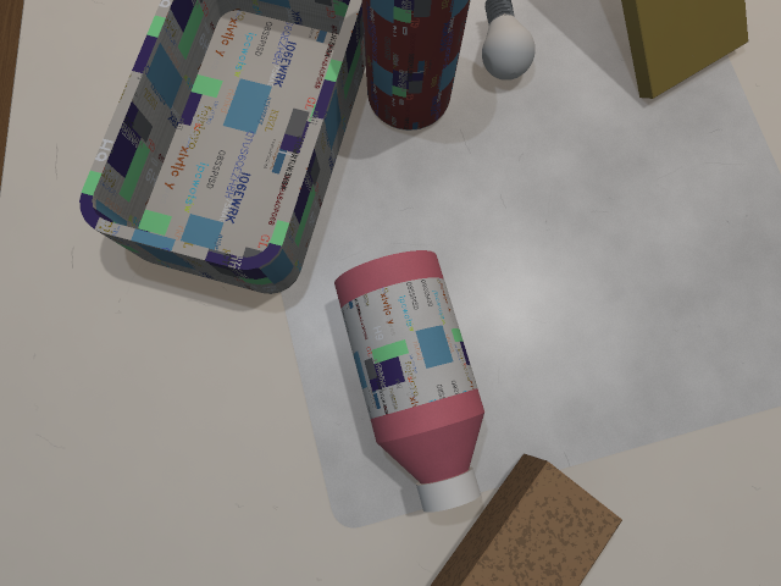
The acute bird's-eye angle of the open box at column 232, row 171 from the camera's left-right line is 75 deg.
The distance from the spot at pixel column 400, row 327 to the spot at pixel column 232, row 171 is 154 mm.
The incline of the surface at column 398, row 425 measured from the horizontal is 34 deg.
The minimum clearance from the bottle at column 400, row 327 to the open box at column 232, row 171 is 27 mm.
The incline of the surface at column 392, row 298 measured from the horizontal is 5 deg.
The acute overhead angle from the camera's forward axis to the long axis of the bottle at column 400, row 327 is 17 deg.
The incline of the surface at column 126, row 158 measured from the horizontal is 90 deg.
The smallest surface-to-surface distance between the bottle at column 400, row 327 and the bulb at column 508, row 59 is 129 mm.
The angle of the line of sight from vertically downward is 12 deg.
